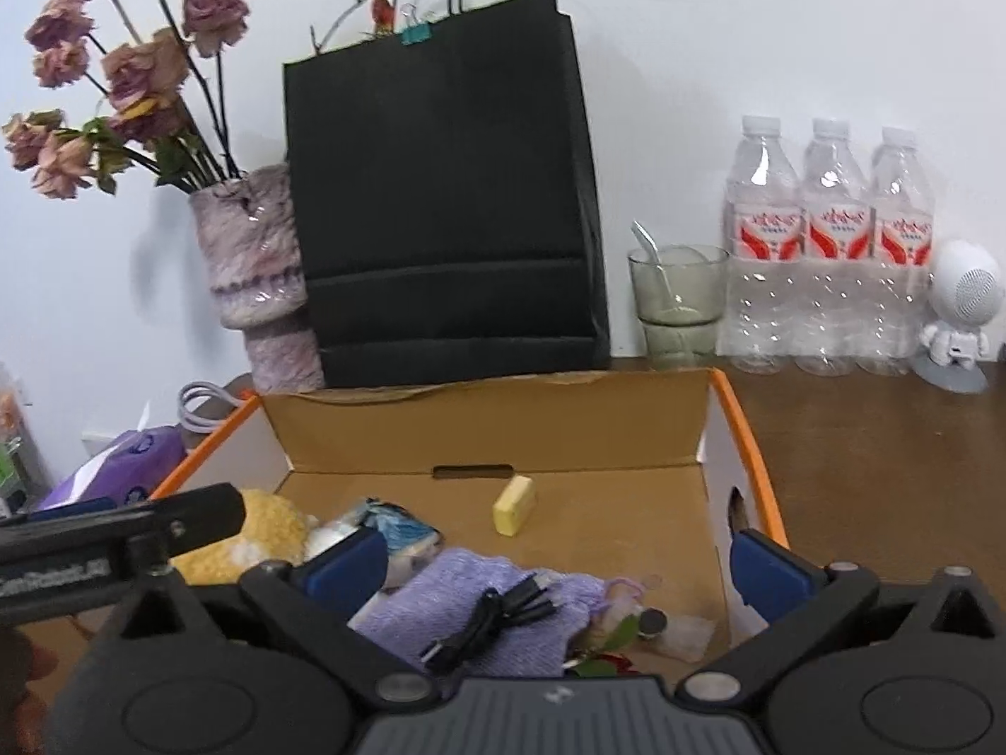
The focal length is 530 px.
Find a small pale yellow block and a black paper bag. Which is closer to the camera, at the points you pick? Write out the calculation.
Small pale yellow block: pixel (513, 506), depth ≈ 29.6 cm
Black paper bag: pixel (446, 197), depth ≈ 36.7 cm
Comparison: 29.6 < 36.7
Closer: small pale yellow block
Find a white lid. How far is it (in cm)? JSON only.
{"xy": [753, 123], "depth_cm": 35.9}
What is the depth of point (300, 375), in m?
0.492
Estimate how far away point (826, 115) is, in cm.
36.7
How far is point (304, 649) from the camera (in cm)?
6.1
